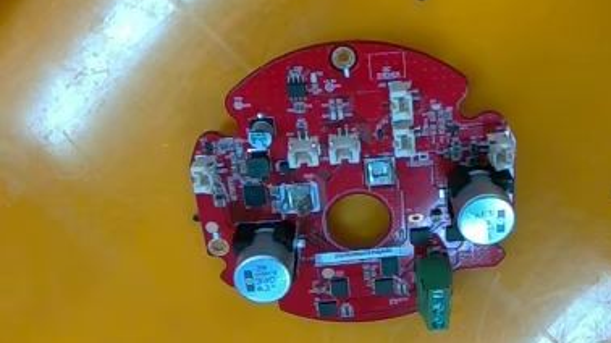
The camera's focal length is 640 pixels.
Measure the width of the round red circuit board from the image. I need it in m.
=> About 0.089 metres
